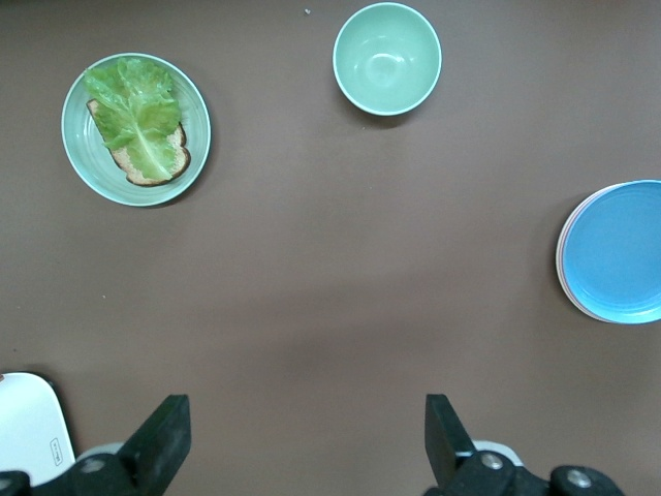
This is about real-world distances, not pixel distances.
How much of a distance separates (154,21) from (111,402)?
0.554m

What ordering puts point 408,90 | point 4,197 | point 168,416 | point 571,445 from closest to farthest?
point 168,416 → point 408,90 → point 4,197 → point 571,445

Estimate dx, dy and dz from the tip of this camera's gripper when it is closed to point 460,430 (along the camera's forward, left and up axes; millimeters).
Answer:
(-43, -49, 8)

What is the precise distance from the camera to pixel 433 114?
0.551m

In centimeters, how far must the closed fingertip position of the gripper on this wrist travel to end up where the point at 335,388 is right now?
45.4

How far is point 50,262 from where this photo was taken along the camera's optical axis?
579 millimetres

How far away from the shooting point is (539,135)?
55.3 cm

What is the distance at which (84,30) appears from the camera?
541 mm

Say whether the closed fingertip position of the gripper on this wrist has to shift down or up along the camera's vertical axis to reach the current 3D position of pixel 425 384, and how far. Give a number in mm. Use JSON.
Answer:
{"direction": "down", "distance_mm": 135}

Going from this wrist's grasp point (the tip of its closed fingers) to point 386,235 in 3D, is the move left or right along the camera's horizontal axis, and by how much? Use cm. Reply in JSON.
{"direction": "right", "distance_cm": 8.6}

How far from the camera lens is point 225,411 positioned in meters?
0.602

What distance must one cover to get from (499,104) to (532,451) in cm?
51.6

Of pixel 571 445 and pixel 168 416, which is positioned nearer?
pixel 168 416

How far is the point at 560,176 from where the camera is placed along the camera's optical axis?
22.03 inches

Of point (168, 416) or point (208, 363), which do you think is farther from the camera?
point (208, 363)

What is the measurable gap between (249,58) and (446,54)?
0.269 metres

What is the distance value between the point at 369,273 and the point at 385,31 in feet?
1.067

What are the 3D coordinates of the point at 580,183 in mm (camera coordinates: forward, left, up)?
(561, -349, 97)

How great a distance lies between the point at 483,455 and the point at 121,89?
0.591 m

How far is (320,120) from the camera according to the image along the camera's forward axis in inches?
21.75

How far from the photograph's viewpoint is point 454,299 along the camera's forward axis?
580mm

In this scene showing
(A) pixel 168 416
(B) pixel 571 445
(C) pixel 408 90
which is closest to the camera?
(A) pixel 168 416

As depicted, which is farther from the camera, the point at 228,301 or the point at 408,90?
the point at 228,301

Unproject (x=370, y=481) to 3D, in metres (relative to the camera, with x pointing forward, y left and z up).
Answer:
(0.614, -0.056, -0.353)

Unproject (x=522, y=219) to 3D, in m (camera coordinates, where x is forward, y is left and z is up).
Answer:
(0.567, -0.268, 0.047)

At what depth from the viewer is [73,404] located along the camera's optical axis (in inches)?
23.78

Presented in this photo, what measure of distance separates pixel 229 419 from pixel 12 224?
424mm
